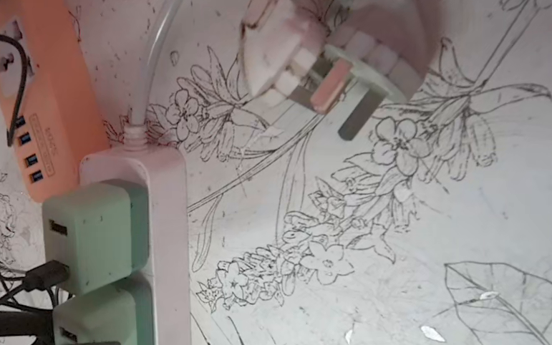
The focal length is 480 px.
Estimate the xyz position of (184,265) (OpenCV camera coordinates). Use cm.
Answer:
(-5.1, 4.7, 25.8)

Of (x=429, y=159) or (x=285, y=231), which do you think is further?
(x=285, y=231)

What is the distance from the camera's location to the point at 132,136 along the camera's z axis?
9.62 inches

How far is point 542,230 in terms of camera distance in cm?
19.8

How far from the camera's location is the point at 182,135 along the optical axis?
0.251m

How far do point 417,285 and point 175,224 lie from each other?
0.373ft

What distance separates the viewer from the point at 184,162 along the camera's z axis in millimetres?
252

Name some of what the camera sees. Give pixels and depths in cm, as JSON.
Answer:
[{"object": "orange power strip", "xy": [38, 46], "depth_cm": 24.2}, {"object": "green adapter", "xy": [92, 236], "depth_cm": 19.4}]

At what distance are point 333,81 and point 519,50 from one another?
5.9 centimetres

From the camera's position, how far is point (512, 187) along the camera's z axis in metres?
0.199

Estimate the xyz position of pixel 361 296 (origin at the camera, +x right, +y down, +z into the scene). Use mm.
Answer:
(35, 52, 228)

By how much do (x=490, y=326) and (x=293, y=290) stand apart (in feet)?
0.256

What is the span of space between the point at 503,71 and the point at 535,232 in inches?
2.12

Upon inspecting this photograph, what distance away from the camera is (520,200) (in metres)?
0.199

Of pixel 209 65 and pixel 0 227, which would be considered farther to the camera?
pixel 0 227

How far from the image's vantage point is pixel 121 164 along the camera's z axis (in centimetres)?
23.0

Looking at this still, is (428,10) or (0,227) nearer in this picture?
(428,10)

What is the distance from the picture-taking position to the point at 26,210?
31.6 cm
